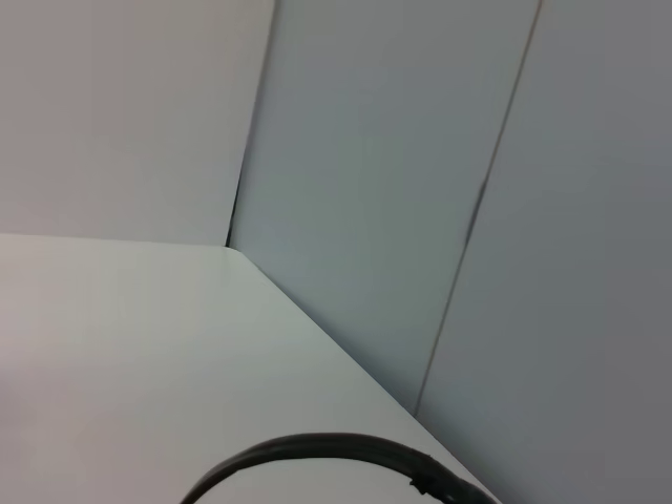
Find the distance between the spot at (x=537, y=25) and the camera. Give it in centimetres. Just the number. 47.7
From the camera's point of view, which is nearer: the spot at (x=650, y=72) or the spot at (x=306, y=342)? spot at (x=650, y=72)
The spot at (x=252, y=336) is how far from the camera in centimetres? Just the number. 62.5
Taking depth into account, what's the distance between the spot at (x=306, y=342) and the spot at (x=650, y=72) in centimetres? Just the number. 38.8
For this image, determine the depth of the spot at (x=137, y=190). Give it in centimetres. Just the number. 76.5
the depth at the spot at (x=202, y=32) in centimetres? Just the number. 72.7
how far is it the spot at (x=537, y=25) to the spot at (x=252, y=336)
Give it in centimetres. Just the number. 37.3
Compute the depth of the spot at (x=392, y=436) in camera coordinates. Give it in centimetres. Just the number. 51.6
